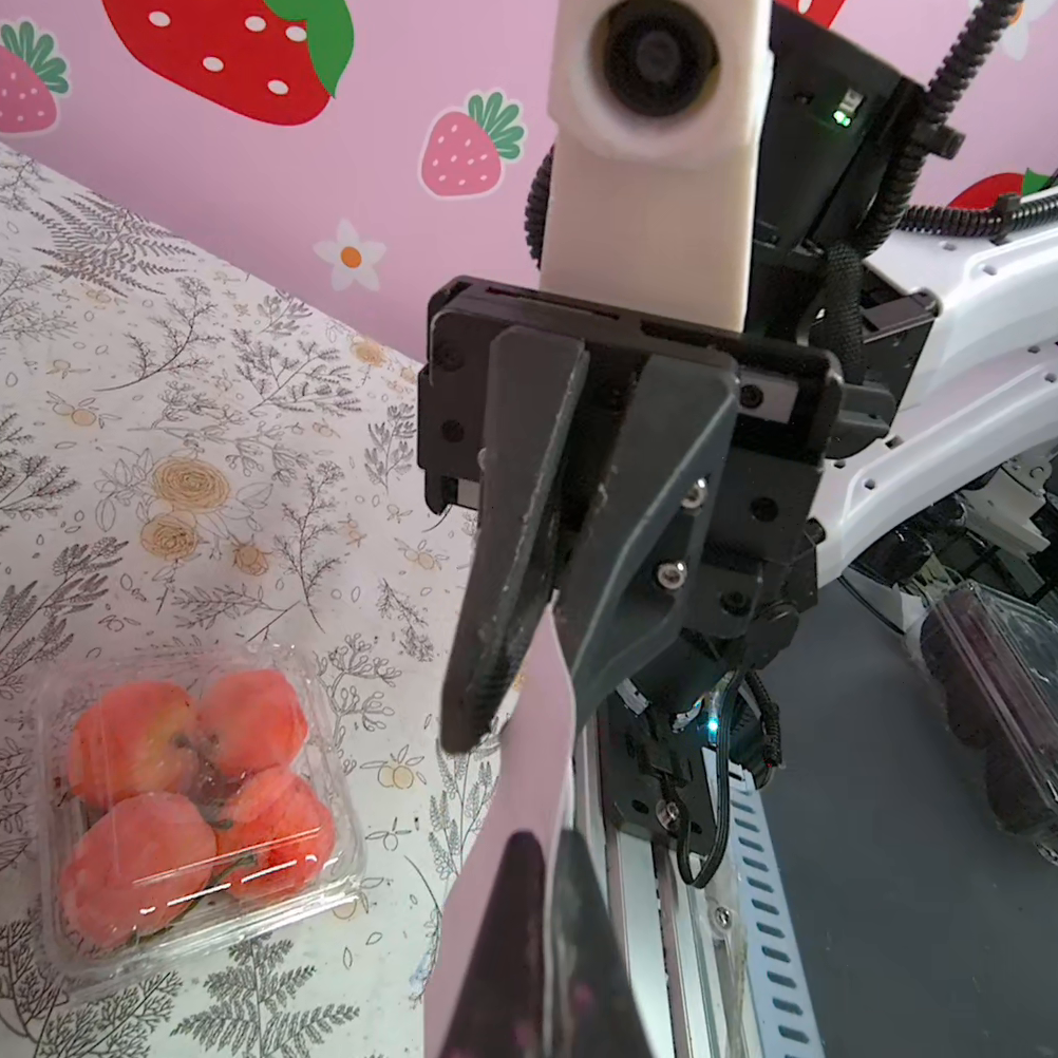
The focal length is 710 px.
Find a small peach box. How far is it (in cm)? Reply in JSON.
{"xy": [195, 807], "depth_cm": 23.8}
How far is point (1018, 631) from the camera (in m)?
0.592
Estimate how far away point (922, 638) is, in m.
0.626
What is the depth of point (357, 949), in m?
0.264
